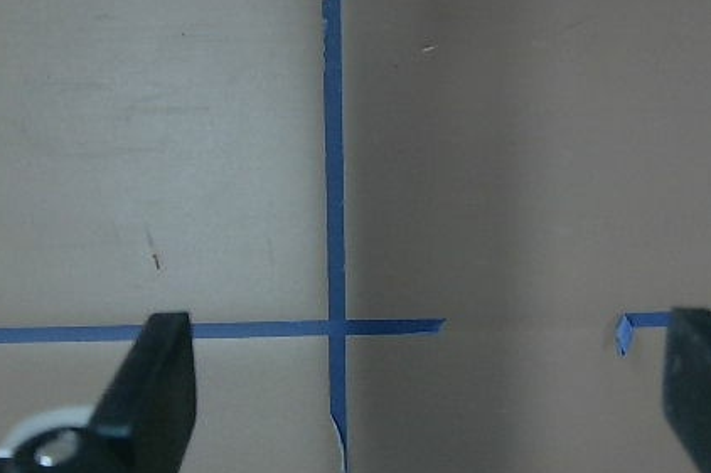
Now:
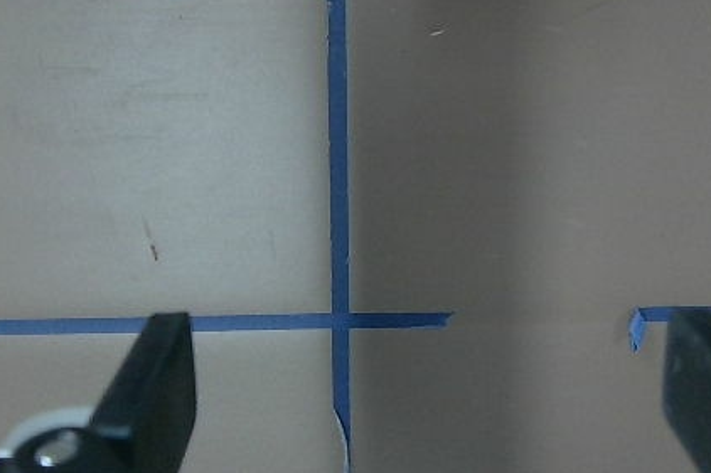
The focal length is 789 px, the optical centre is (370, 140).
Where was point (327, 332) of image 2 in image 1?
[324, 339]
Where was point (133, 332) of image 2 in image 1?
[135, 336]
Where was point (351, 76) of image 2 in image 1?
[346, 90]
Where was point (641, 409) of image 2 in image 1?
[629, 413]
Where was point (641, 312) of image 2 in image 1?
[628, 317]
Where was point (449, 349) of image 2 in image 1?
[442, 355]
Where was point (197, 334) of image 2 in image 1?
[198, 340]
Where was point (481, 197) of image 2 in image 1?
[471, 207]
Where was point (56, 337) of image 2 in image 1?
[60, 345]
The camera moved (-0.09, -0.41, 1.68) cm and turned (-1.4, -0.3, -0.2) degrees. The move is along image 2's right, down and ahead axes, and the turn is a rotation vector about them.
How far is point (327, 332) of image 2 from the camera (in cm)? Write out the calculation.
In image 1: (324, 339)
Lens distortion: small
With the camera's turn undone = (324, 339) rotated by (1.4, 0.3, 0.2) degrees = (328, 318)
Parallax in y = 318 - 332 = -14 px
Pixels from centre = 318 - 140 = 178 px
Depth = (focal length * move down - pixels from centre * move ahead) / parallax = (789 * (-0.41) - 178 * 1.68) / (-14) = (-323.49 - 299.04) / (-14) = -622.53 / (-14) = 44.5 cm
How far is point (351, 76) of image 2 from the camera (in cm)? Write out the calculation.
In image 1: (346, 90)
Lens distortion: small
With the camera's turn undone = (346, 90) rotated by (1.4, 0.3, 0.2) degrees = (350, 71)
Parallax in y = 71 - 76 = -5 px, too small to triangulate
Depth by eye ≈ 40.4 cm
